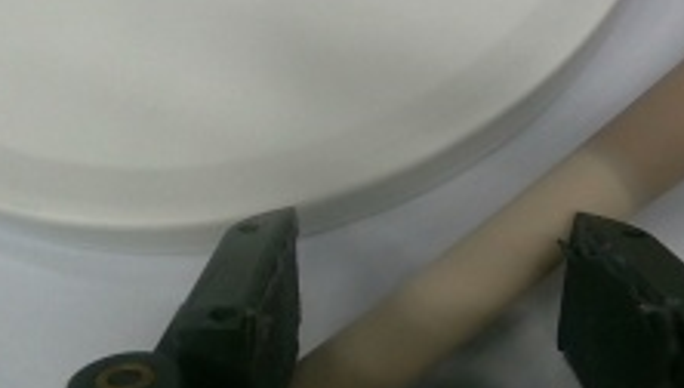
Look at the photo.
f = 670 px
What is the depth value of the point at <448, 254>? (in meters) 0.110 meters.
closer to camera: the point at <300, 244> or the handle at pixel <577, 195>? The handle at pixel <577, 195>.
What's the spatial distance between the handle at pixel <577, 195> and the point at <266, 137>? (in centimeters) 5.8 centimeters.
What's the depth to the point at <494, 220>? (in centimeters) 10.0 centimeters.
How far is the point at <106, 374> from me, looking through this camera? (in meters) 0.069 meters.
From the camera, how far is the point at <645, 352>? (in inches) 2.8 inches.
